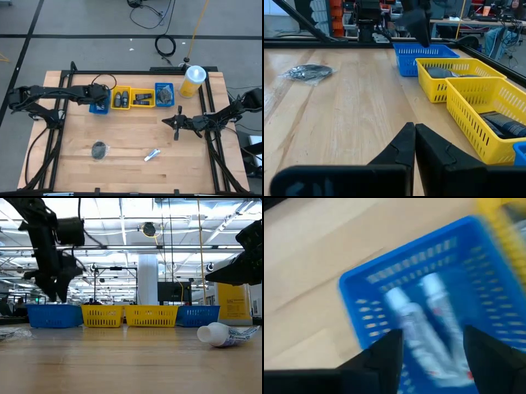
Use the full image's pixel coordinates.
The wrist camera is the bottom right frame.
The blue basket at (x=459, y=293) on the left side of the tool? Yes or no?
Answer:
No
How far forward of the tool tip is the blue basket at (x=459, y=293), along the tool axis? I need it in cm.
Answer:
6.7 cm
